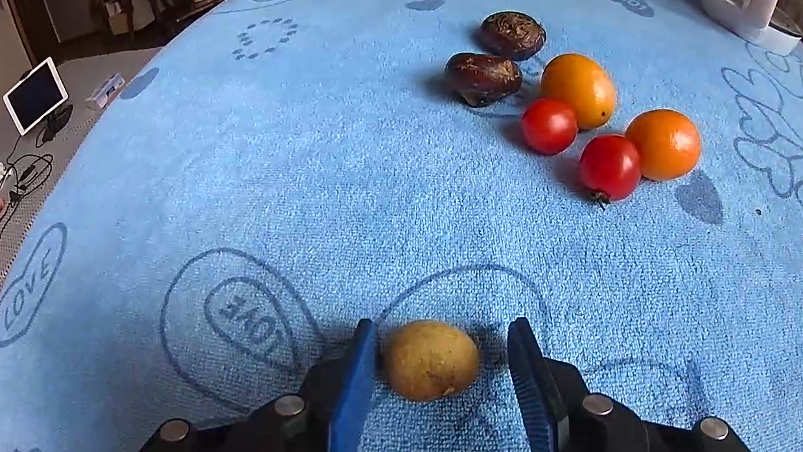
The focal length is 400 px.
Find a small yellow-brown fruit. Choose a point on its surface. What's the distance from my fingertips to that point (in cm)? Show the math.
Where the fingertips would meet: at (442, 330), depth: about 13.1 cm
Small yellow-brown fruit: at (431, 359), depth: about 10.4 cm
Forward = object depth - fingertip depth = 10.4 - 13.1 = -2.7 cm
Right of the fingertips: about -0.3 cm
Down from the fingertips: about 0.1 cm
Distance = sqrt(forward^2 + right^2 + down^2) = sqrt((-2.7)^2 + (-0.3)^2 + 0.1^2) = 2.7 cm
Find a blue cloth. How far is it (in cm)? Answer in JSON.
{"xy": [286, 178], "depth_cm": 17.2}
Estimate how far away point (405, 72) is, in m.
0.223
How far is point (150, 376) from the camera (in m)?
0.109
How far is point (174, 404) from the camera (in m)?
0.104
